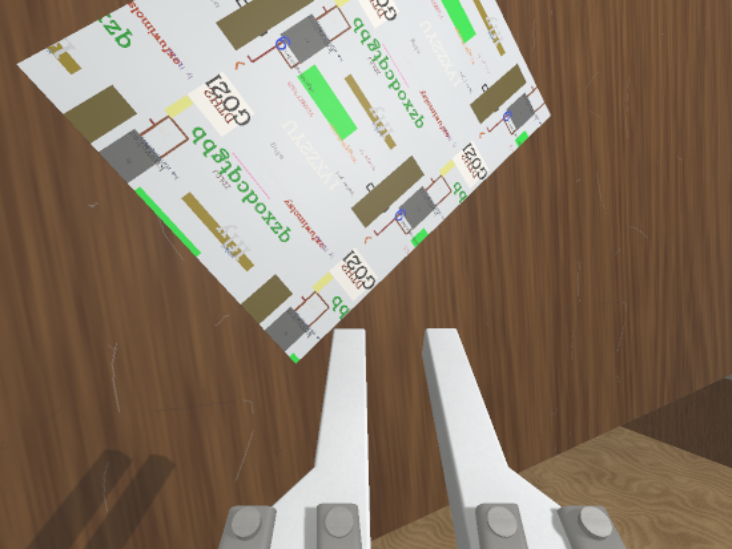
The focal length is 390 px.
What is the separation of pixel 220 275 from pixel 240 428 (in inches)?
3.76

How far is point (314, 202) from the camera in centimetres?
25.2

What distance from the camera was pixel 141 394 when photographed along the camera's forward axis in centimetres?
21.1

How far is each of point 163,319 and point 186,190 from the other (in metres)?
0.074

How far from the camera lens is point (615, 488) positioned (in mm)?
593

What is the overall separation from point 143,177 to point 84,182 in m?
0.027

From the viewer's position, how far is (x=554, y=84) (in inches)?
13.54

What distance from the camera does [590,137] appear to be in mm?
367

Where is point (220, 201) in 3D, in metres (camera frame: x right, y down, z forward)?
(-0.086, -0.042, 0.226)

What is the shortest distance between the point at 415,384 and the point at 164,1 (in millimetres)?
285

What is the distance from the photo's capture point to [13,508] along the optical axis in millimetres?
187

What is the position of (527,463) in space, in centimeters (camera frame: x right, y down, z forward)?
(14.4, 17.0, 34.8)

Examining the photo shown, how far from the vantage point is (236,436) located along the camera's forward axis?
0.234 meters

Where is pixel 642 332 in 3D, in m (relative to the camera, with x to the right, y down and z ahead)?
(0.290, 0.062, 0.416)

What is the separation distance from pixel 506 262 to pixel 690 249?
10.88 inches

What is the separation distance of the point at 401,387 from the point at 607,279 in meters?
0.245

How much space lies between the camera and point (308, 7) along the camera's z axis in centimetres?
24.6

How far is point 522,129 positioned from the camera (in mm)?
329
